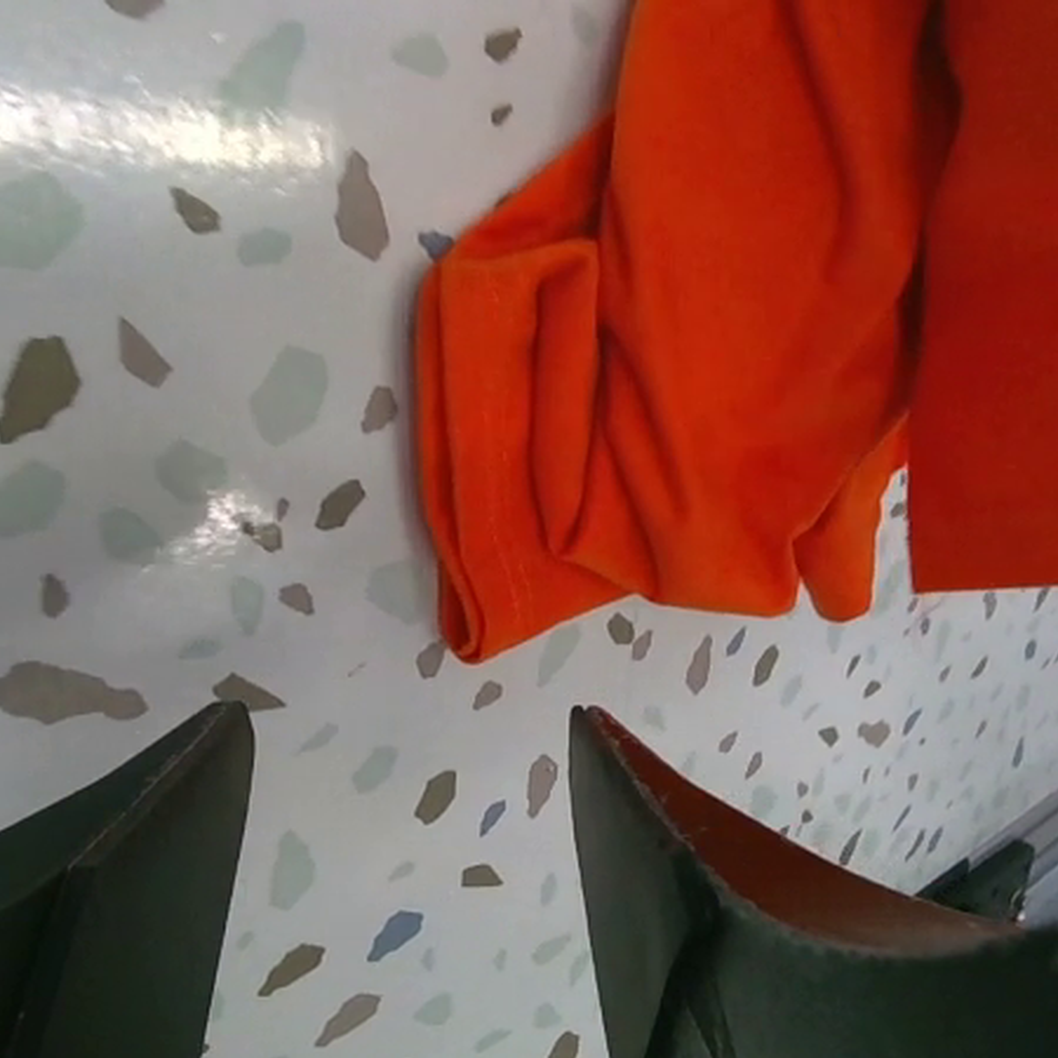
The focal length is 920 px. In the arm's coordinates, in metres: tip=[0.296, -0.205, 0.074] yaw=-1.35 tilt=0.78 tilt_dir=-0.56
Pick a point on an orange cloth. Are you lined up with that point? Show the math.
Orange cloth: pixel (668, 358)
Going straight down, the gripper lands at: (243, 607)
Error right in the image ≈ 0.096 m
Error up in the image ≈ 0.051 m
Image right, in the arm's axes = (cos(yaw), sin(yaw)) = (cos(-1.35), sin(-1.35)) = (0.219, -0.976)
Image up, in the arm's axes = (-sin(yaw), cos(yaw)) = (0.976, 0.219)
Move = error right × image right + error up × image up = 0.096 × (0.219, -0.976) + 0.051 × (0.976, 0.219) = (0.071, -0.083) m
New position = tip + move = (0.296, -0.205) + (0.071, -0.083) = (0.367, -0.288) m
Distance to move = √(0.071² + (-0.083)²) = 0.109 m
Lined up (within 0.02 m)? 0.109 ≥ 0.02, so no
